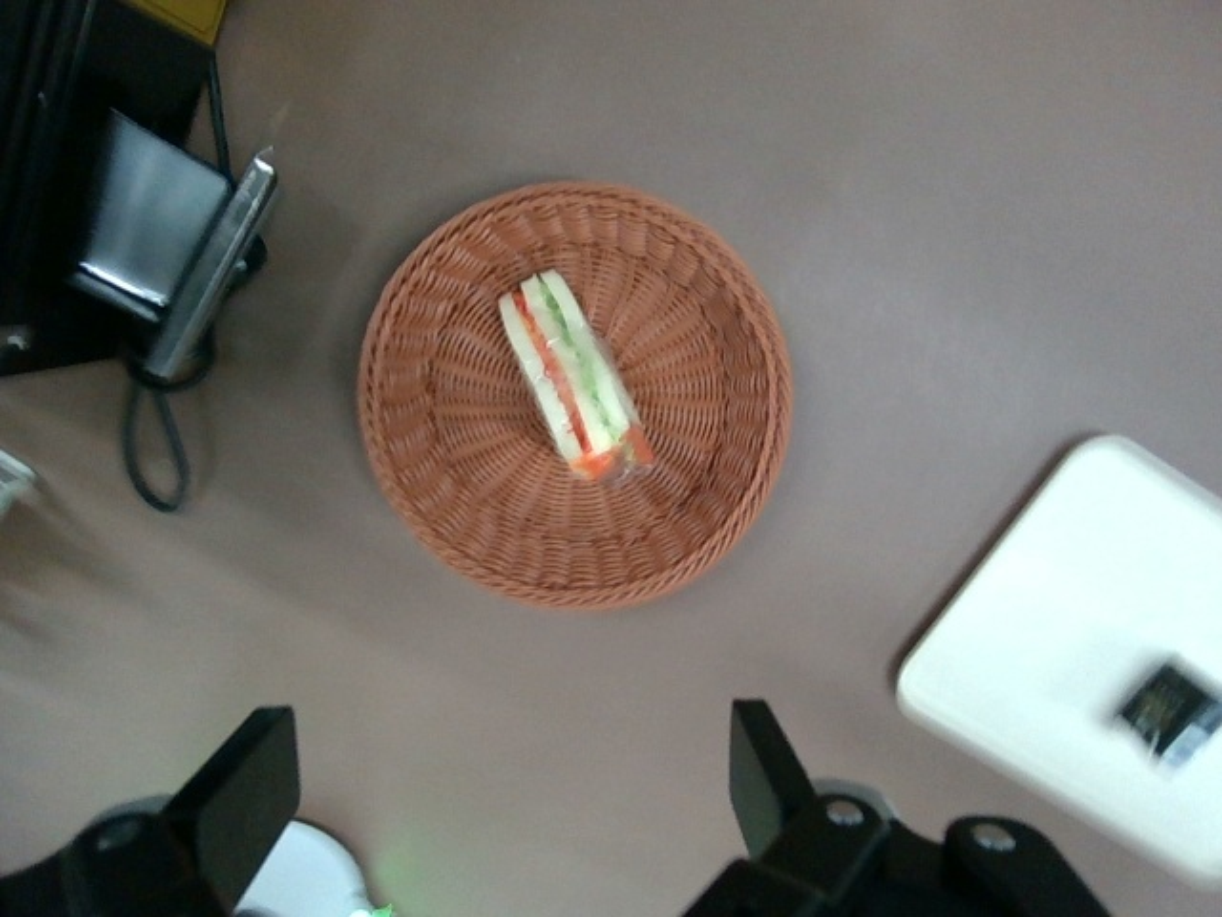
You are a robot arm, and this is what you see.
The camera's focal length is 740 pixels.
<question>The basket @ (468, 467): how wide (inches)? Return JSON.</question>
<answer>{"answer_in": 11.5}</answer>
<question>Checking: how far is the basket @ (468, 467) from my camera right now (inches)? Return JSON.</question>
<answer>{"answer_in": 22.1}</answer>
